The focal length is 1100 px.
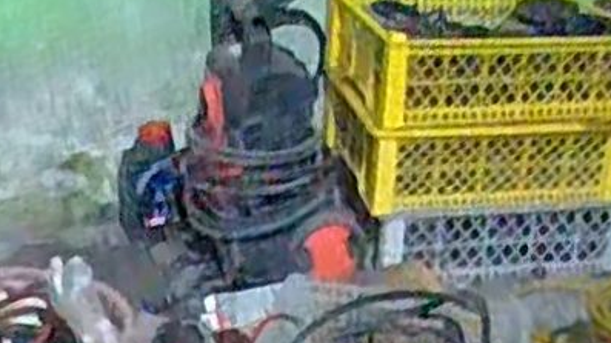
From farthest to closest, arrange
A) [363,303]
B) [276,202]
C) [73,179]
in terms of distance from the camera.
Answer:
1. [73,179]
2. [276,202]
3. [363,303]

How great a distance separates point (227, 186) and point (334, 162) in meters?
0.153

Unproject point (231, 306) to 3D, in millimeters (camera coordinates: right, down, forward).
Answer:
(-92, 170, 1395)

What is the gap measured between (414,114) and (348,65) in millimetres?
179

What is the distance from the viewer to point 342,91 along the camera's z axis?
1.615 metres

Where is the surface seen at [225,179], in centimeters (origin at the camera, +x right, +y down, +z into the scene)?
(-11.0, 1.1, 154.3)

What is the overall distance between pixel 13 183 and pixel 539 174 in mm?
766

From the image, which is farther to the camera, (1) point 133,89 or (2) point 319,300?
(1) point 133,89

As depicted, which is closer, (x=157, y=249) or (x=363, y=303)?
(x=363, y=303)

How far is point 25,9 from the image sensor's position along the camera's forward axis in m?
1.629

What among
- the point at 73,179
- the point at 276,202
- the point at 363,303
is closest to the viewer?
the point at 363,303

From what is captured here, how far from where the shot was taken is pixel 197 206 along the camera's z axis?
1579mm

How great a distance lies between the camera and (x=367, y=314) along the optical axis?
1327 millimetres

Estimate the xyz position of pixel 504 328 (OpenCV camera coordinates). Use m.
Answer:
(0.292, 0.231, 1.600)

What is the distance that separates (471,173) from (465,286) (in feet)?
0.574

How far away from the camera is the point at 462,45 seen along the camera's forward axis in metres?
1.435

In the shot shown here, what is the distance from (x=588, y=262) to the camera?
158.5cm

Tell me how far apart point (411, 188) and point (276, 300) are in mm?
274

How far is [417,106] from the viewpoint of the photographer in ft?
4.775

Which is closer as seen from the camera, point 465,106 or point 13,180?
point 465,106

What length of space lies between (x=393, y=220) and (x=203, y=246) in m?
0.272

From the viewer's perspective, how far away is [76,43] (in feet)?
5.411

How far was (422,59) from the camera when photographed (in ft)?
4.644
